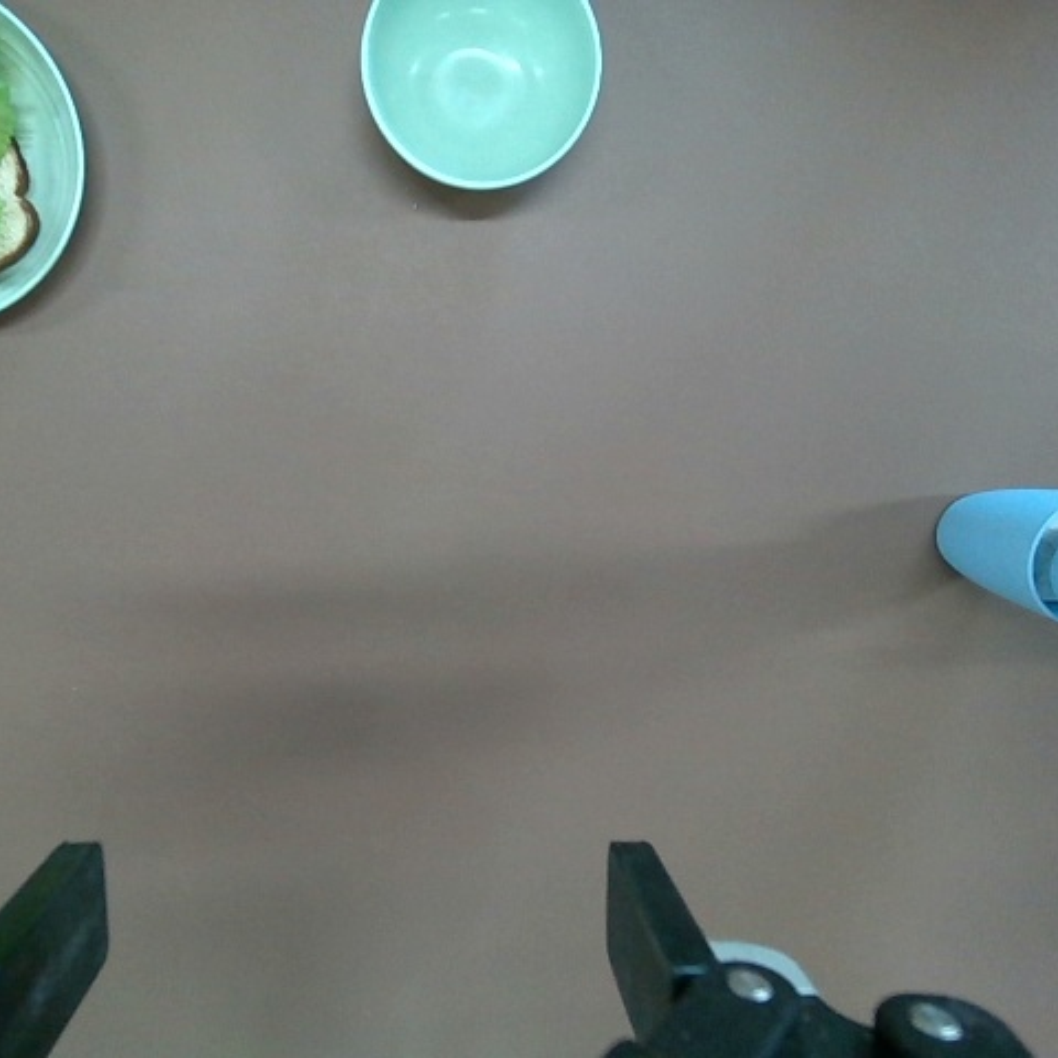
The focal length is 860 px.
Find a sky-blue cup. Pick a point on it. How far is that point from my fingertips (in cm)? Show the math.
Where the fingertips would meet: at (358, 861), depth ≈ 16.4 cm
Sky-blue cup: at (1006, 534), depth ≈ 51.6 cm
Forward = object depth - fingertip depth = 51.6 - 16.4 = 35.2 cm
Right of the fingertips ≈ 37.2 cm
Down from the fingertips ≈ -6.5 cm
Total distance = √(forward² + right² + down²) = √(35.2² + 37.2² + (-6.5)²) = 51.6 cm
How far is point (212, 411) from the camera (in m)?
0.553
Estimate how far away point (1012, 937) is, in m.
0.645
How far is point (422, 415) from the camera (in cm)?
55.9
